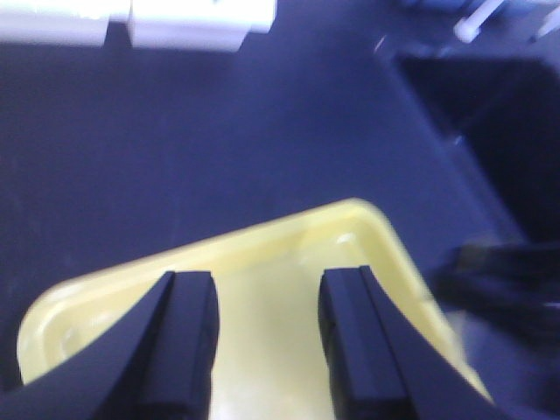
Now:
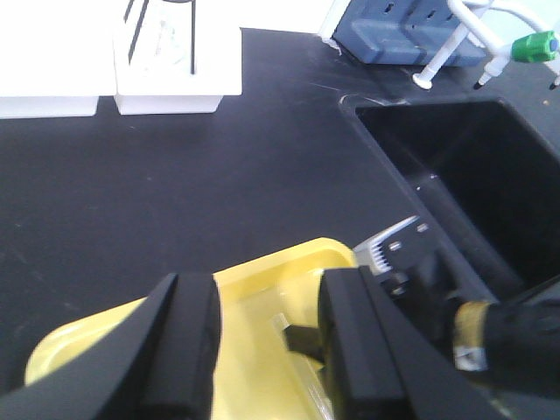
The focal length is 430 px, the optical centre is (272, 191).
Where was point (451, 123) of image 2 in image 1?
[492, 81]
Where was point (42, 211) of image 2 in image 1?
[41, 152]
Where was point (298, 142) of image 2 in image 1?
[328, 91]
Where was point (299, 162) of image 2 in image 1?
[328, 114]
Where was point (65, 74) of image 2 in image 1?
out of view
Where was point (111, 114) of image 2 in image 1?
[122, 45]
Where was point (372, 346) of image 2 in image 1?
on the gripper
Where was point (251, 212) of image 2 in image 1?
[273, 167]
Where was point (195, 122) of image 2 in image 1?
[216, 61]
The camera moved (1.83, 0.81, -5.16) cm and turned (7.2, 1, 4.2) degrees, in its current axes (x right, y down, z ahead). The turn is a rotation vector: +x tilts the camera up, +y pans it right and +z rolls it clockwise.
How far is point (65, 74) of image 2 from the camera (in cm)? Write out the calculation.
Same point in image 1: out of view, so can't triangulate
Depth ≈ 45.4 cm
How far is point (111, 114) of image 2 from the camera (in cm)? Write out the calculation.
Same point in image 1: (122, 45)
Lens distortion: small
With the camera's turn undone = (122, 45) rotated by (-7.2, -1, -4.2) degrees = (110, 114)
Parallax in x = 110 - 111 = -1 px, too small to triangulate
Depth ≈ 53.2 cm
